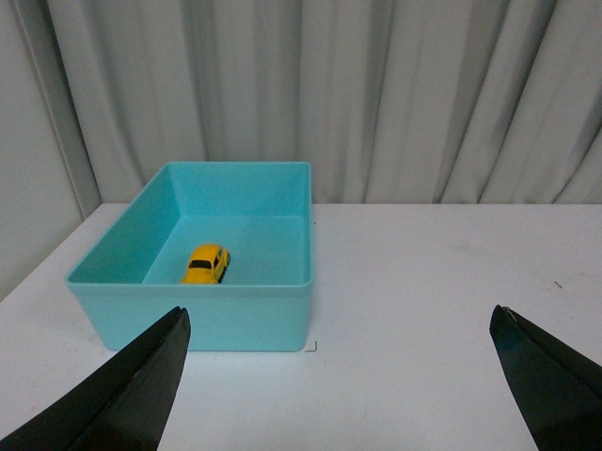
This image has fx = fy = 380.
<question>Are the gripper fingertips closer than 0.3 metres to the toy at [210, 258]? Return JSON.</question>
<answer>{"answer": false}</answer>
